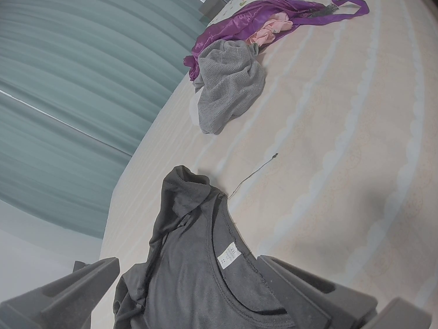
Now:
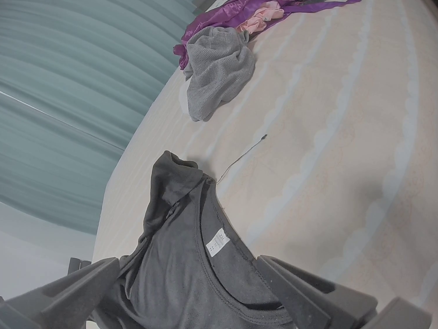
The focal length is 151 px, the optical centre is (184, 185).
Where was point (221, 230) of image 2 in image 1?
[232, 243]
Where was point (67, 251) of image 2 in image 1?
[71, 255]
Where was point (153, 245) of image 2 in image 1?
[164, 255]
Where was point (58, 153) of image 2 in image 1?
[65, 157]
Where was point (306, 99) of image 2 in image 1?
[315, 119]
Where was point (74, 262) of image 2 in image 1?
[79, 265]
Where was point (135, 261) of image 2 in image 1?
[146, 271]
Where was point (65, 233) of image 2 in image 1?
[71, 236]
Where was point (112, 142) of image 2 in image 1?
[120, 147]
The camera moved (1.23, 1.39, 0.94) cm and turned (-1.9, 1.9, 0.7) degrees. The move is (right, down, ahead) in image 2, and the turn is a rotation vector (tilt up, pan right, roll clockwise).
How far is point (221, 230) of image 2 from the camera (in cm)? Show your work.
Same point in image 1: (232, 243)
Lens distortion: too large to triangulate
Depth by eye ≈ 17.7 cm
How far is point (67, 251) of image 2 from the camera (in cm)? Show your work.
Same point in image 1: (71, 255)
Lens distortion: too large to triangulate
Depth by eye ≈ 177.8 cm
